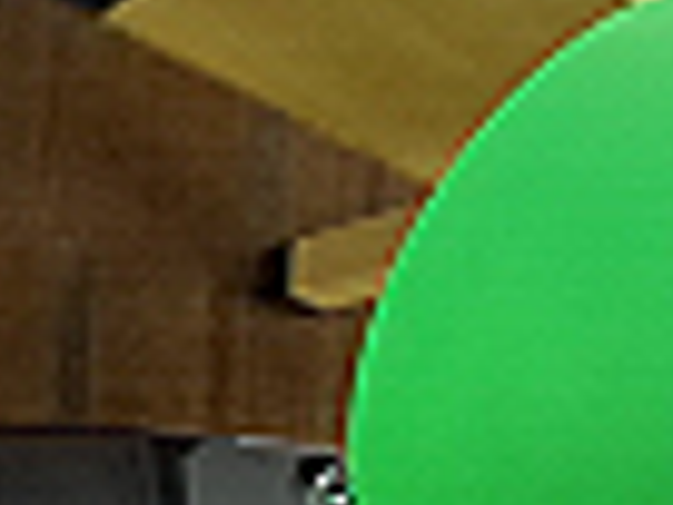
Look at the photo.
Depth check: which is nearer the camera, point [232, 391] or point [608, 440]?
Point [608, 440], I think.
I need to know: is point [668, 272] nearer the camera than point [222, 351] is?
yep
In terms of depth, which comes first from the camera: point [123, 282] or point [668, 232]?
Point [668, 232], I think.
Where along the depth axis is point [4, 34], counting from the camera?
Around 40.7 inches.
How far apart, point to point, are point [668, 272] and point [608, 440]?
I get 0.8 inches.
